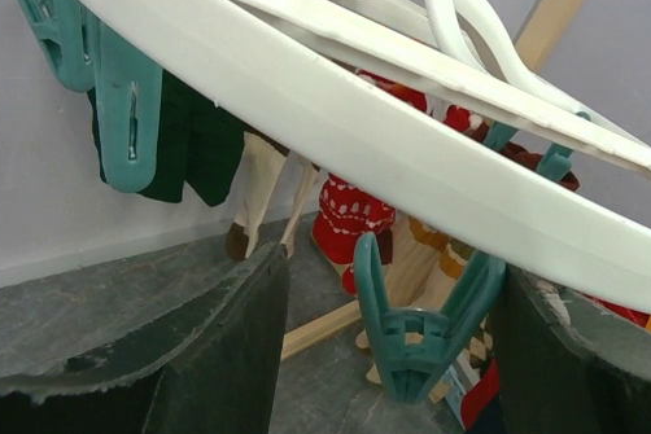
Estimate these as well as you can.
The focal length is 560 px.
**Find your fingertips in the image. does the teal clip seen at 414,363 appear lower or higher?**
lower

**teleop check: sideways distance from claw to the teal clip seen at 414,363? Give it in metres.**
0.006 m to the right

